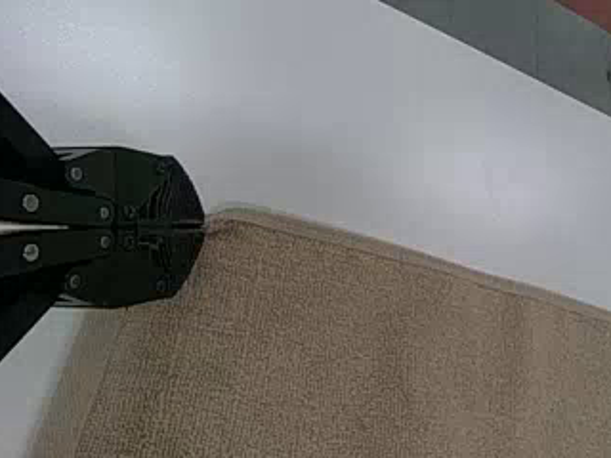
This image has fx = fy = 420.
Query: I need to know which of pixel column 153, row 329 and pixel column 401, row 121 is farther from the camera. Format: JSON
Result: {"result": "pixel column 401, row 121"}
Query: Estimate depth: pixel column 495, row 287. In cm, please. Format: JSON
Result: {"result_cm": 24.6}
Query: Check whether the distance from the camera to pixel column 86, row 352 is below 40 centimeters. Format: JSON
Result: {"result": true}
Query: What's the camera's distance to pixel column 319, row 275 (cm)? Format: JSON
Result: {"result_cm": 21.9}
